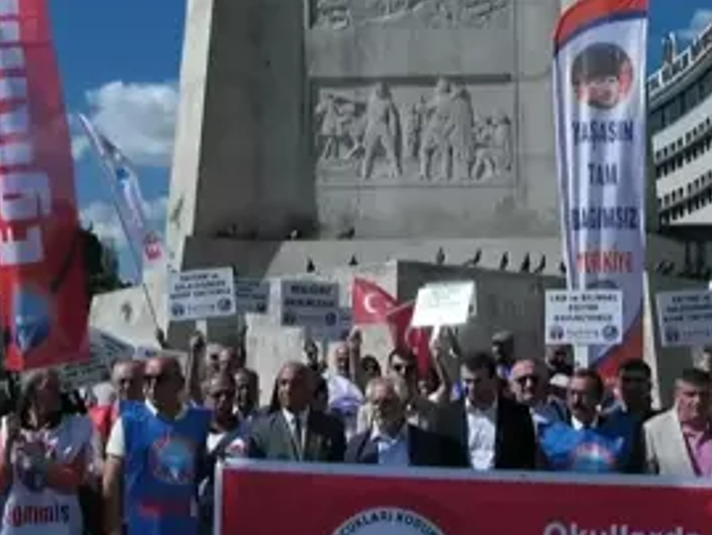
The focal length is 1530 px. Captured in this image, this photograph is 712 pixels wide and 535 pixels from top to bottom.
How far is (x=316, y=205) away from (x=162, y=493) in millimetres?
15434

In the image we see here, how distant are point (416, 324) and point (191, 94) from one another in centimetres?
1087

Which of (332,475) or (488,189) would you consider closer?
(332,475)

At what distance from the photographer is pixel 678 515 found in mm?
7719

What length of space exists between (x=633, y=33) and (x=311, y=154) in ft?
36.1

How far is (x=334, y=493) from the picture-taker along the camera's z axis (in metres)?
7.76

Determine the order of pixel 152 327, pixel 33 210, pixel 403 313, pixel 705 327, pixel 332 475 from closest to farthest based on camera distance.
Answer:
pixel 332 475 < pixel 33 210 < pixel 705 327 < pixel 403 313 < pixel 152 327

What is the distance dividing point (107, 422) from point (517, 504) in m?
2.62

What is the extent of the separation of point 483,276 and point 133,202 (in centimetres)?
448

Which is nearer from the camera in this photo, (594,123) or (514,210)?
(594,123)

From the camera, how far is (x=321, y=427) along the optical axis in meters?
8.00

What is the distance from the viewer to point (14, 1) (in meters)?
9.53

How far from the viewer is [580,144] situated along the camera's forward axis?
12287mm

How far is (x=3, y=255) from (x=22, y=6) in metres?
1.58

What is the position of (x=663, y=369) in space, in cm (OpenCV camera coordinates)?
(405, 134, 1994)

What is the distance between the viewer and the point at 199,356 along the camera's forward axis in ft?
30.5

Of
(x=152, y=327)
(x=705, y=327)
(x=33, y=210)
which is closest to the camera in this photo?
(x=33, y=210)

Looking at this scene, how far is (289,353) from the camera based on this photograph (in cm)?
1821

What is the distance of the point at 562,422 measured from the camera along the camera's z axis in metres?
8.58

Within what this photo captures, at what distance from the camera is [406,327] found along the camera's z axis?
15.1 m

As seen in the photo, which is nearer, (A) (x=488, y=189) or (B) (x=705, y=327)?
(B) (x=705, y=327)

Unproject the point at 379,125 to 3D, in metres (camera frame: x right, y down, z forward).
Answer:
(0.36, -2.10, 22.76)

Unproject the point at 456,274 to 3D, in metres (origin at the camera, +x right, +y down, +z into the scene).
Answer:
(1.24, 0.08, 18.82)
